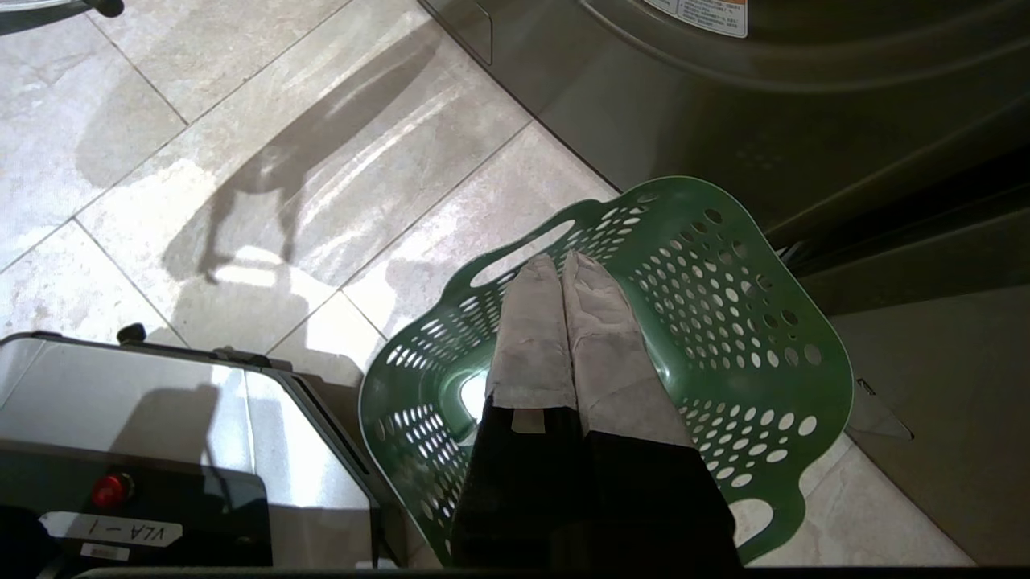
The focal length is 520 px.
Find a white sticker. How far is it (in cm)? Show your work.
Location: (69, 525)
Edge pixels: (41, 522), (181, 535)
Size in the image = √((181 - 41)² + (535 - 522)²) = 141 px
Physical size ≈ 11.8 cm
Distance = focal length · physical size / size in the image = 520 · 11.8 / 141 = 43.5 cm
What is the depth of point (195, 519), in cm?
45.9
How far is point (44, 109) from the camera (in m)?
0.761
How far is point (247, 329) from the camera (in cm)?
72.6
